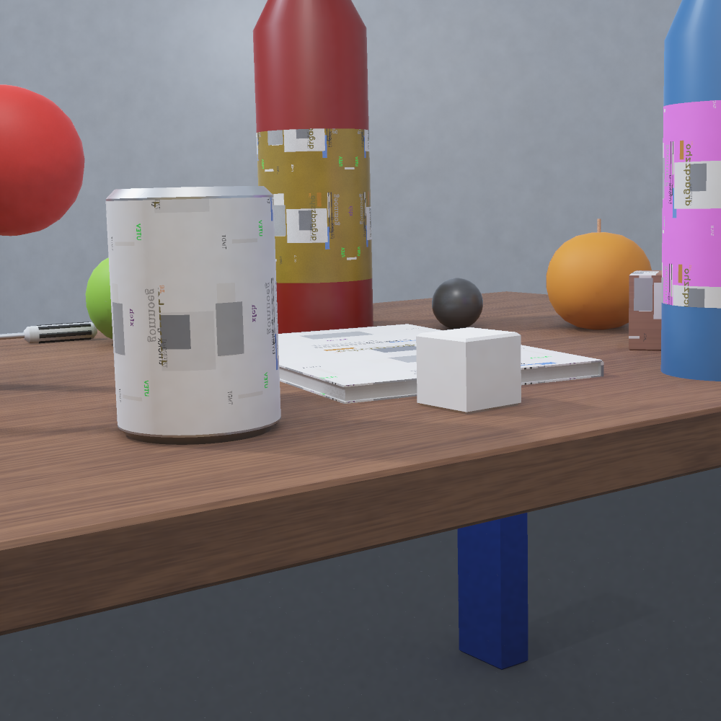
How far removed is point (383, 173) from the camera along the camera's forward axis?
4.020 meters

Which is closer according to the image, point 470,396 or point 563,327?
point 470,396

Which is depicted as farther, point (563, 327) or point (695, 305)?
point (563, 327)

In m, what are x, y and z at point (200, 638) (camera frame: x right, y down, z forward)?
(-0.306, 0.532, 2.281)

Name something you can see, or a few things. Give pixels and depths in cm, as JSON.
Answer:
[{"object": "cube", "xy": [469, 370], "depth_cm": 56.6}, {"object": "screwdriver", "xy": [55, 332], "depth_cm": 90.1}]

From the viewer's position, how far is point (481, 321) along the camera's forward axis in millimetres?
976

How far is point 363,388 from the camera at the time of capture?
612mm

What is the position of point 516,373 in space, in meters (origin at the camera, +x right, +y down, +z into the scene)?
(0.077, 0.007, 0.585)

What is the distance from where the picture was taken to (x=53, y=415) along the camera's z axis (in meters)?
0.593

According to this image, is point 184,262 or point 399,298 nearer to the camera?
point 184,262

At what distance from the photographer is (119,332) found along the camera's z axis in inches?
20.47

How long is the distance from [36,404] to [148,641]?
1740mm

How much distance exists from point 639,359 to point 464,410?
21.2 cm

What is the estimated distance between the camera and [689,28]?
0.636 meters

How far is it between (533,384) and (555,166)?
135.21 inches

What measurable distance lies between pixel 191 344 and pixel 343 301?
0.413 metres

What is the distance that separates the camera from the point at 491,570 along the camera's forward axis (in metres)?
2.085

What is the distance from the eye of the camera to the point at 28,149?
1.930ft
